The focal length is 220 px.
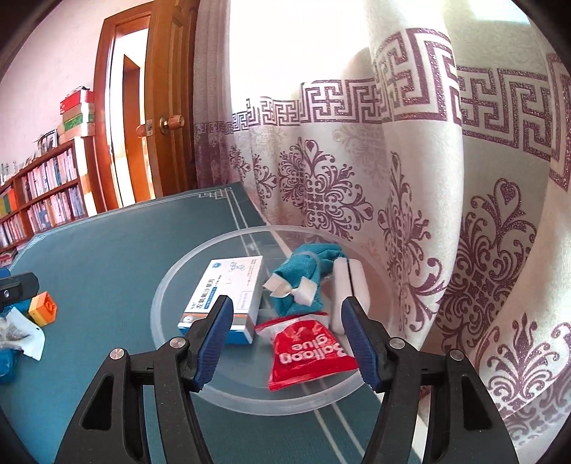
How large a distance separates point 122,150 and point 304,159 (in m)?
1.648

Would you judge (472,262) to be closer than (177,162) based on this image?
Yes

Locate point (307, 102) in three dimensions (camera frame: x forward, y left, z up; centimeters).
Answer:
(20.3, -2.3, 15.1)

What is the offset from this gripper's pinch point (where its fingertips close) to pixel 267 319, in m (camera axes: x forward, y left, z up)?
(0.058, 0.018, -0.034)

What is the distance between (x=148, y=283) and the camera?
24.0 cm

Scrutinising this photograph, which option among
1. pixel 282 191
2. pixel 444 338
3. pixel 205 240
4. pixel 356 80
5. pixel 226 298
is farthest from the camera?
pixel 282 191

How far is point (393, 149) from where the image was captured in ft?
0.401

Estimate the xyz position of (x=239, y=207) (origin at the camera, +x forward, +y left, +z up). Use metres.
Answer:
(0.433, 0.094, 0.069)

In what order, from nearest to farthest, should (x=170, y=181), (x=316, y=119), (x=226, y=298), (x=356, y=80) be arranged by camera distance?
(x=226, y=298) → (x=356, y=80) → (x=316, y=119) → (x=170, y=181)

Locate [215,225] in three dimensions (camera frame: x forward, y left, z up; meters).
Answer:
(0.371, 0.125, 0.029)

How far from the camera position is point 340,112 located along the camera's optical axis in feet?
0.643

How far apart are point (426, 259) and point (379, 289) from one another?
0.099m

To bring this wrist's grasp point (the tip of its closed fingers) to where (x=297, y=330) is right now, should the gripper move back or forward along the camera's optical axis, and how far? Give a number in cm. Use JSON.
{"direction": "forward", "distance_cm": 3.0}

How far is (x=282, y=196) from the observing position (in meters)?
0.387

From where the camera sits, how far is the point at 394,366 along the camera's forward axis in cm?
6.4

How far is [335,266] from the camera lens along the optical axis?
7.78 inches

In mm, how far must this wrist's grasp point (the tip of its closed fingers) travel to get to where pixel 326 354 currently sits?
49

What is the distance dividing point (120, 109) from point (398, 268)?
1.871 meters

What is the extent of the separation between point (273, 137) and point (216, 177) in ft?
2.204

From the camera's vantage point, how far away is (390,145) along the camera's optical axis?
12.4cm

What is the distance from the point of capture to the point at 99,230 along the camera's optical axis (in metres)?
0.371

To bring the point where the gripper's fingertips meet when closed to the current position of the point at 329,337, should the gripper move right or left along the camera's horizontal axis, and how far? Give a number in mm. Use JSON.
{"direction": "right", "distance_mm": 31}

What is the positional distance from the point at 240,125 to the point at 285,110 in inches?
7.33

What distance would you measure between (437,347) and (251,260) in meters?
0.210

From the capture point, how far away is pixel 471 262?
11.2 cm

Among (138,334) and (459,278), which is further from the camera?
(138,334)

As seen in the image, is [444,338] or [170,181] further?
[170,181]
